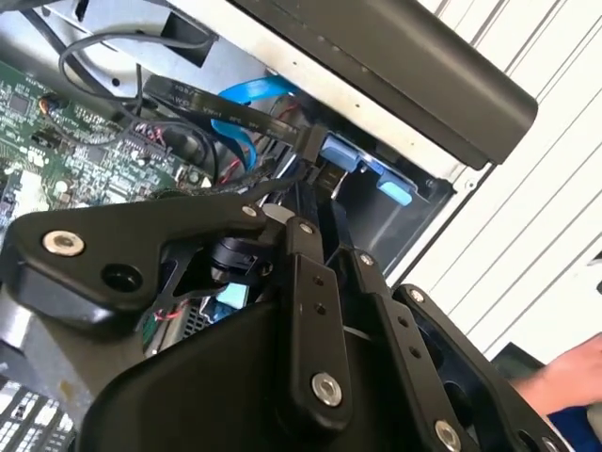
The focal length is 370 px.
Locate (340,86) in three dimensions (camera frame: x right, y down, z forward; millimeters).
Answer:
(15, -52, 140)

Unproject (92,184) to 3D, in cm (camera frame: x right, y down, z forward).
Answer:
(-16.8, -3.2, 29.9)

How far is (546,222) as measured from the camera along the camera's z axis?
0.358m

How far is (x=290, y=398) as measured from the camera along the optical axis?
6.3 cm

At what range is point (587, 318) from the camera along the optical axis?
1.749 feet

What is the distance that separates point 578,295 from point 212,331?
60.2 centimetres

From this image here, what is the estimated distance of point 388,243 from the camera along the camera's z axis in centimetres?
19.9

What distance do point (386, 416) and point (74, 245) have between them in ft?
0.229

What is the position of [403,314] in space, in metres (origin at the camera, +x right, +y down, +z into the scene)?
(0.028, 0.024, 0.100)

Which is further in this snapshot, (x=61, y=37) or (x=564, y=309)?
(x=564, y=309)

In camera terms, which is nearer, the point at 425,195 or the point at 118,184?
the point at 425,195

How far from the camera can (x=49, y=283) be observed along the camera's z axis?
0.064 metres

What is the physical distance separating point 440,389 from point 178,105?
106 millimetres

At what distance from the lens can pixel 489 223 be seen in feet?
1.167

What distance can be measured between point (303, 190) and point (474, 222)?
0.259 meters

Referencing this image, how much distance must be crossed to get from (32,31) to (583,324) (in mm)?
724

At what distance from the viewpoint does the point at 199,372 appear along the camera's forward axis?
6.6cm

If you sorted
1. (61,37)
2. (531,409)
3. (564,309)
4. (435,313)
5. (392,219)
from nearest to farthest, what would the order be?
(531,409) → (435,313) → (392,219) → (61,37) → (564,309)

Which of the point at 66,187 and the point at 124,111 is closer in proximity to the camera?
the point at 124,111

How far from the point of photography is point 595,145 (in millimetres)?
327

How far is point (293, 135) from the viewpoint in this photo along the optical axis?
0.140m

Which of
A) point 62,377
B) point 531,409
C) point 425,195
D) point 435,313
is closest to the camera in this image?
point 62,377

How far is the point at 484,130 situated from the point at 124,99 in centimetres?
22.5
